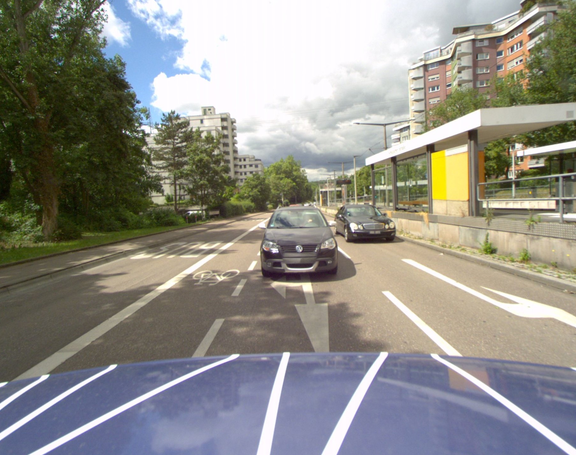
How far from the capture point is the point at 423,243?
10.2m

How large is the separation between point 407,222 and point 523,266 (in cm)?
604

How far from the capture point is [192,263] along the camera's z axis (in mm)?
8804

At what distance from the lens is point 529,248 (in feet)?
19.5

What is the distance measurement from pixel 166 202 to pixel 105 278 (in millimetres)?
64474

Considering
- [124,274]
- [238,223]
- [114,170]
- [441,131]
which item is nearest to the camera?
[124,274]

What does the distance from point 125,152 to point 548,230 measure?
56.4 feet

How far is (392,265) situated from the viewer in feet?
24.9

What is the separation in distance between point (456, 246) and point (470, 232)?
907mm

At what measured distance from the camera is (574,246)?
4.93 m

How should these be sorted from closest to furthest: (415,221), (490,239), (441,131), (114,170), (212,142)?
(490,239) → (441,131) → (415,221) → (114,170) → (212,142)

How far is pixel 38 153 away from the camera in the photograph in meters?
11.6

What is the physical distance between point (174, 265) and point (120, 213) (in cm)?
1620

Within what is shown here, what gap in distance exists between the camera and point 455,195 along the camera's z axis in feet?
27.8

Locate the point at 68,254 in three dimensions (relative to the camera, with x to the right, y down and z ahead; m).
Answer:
(-7.41, 0.89, 9.80)

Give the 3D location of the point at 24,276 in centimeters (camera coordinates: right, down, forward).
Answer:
(-642, 118, 713)

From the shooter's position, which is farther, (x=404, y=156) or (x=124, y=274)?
(x=404, y=156)

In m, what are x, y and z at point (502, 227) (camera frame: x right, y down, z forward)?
(4.96, -0.01, 6.68)

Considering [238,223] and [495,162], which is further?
[495,162]

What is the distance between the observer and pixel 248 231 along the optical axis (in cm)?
1821

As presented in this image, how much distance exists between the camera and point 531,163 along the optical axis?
179ft

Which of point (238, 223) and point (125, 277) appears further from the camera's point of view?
point (238, 223)

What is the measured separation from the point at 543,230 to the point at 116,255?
11612 millimetres
